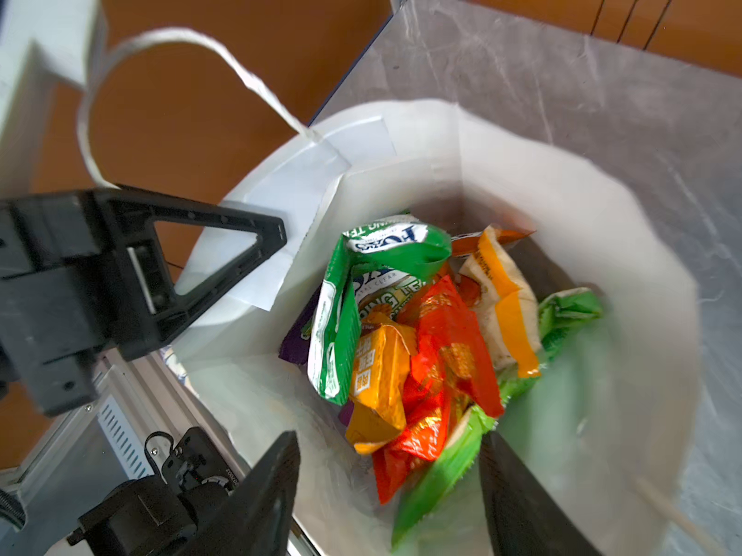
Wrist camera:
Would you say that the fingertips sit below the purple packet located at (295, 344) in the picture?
yes
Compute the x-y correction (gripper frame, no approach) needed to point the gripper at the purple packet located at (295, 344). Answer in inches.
left 3.0 / down 2.8
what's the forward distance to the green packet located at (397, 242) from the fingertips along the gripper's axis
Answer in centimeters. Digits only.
8.0
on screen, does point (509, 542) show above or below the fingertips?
below
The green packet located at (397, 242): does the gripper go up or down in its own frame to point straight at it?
up
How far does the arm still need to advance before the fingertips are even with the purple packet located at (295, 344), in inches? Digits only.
5.3
